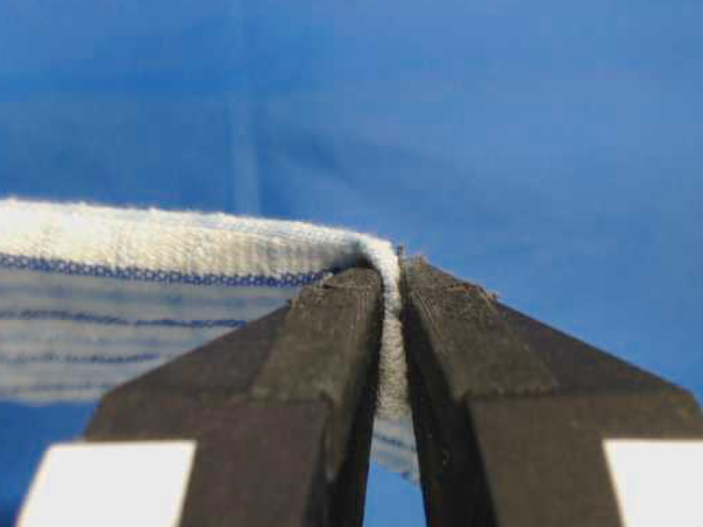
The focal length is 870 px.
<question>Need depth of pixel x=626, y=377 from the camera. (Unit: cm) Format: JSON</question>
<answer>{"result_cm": 9.6}</answer>
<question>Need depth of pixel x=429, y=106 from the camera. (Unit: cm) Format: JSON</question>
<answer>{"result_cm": 39.5}</answer>
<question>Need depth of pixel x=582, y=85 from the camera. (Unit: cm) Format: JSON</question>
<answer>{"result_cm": 40.3}</answer>
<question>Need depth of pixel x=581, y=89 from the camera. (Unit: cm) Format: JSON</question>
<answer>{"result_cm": 40.3}</answer>
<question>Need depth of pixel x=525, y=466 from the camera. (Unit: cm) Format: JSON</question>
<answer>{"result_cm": 8.5}</answer>
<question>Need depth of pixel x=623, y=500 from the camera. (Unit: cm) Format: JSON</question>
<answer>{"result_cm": 7.5}</answer>
